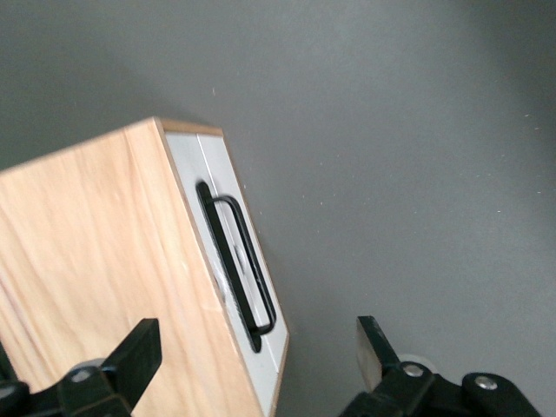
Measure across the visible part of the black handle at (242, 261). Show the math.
Physical size ≈ 3.6 cm
Endpoints: (225, 268), (256, 257)
Size in the image = √((256 - 225)² + (268 - 257)²) = 33 px
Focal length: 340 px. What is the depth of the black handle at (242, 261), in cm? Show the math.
Depth = focal length × physical size / size in the image = 340 × 3.6 / 33 = 37.1 cm
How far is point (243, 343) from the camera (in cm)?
36.1
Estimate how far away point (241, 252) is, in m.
0.396
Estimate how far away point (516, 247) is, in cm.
48.9
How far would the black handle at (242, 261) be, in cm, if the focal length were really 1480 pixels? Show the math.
Depth = focal length × physical size / size in the image = 1480 × 3.6 / 33 = 161.5 cm
